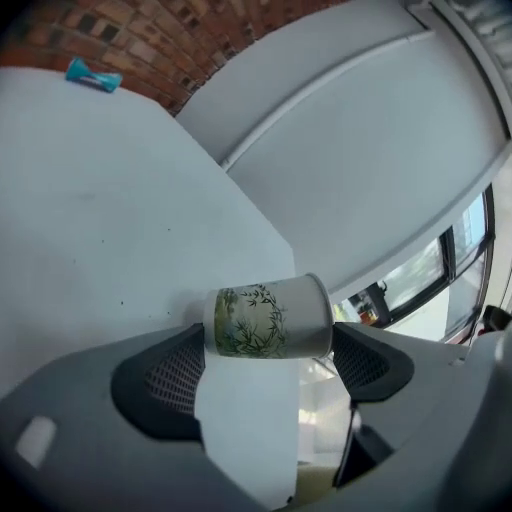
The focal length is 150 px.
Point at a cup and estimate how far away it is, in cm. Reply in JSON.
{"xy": [270, 321], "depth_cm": 6.6}
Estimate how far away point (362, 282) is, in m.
0.777
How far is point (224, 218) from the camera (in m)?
0.287
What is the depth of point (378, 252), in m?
0.724
